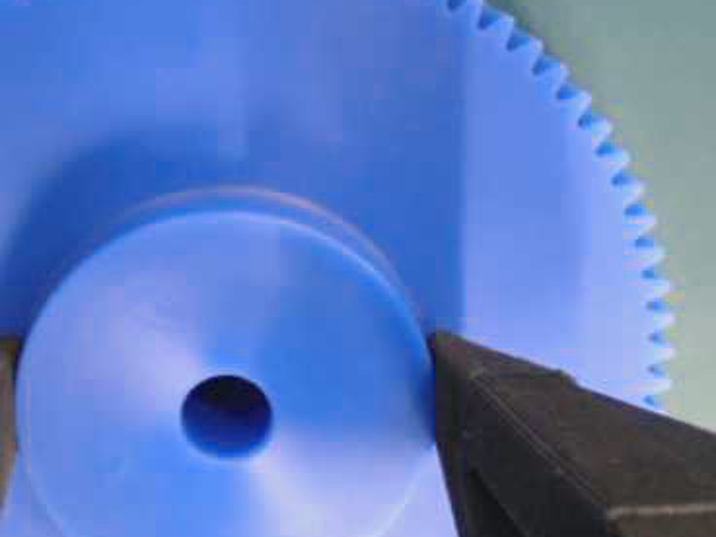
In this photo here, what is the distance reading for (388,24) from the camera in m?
0.163

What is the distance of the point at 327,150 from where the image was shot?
6.53 inches

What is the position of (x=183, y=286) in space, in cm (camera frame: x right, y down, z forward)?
(-2.2, 0.2, 15.9)

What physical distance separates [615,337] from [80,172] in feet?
0.256

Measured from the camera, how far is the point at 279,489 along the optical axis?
16.6cm

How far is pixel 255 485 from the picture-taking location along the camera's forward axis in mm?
166

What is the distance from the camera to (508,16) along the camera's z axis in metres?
0.165

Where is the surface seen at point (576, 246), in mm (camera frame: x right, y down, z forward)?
(30, -3, 174)

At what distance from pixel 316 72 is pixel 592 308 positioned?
51 millimetres

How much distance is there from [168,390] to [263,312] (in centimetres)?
1.6

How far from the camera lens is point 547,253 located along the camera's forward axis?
17.4 cm

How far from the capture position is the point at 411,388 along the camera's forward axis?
0.539 feet

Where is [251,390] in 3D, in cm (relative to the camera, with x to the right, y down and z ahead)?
(-1.5, 1.7, 17.3)

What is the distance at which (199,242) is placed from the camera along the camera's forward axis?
0.157 metres

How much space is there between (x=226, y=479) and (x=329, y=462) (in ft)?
0.046

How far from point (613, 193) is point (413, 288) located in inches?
1.18

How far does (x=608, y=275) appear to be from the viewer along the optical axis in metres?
0.176

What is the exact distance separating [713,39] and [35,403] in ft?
0.350
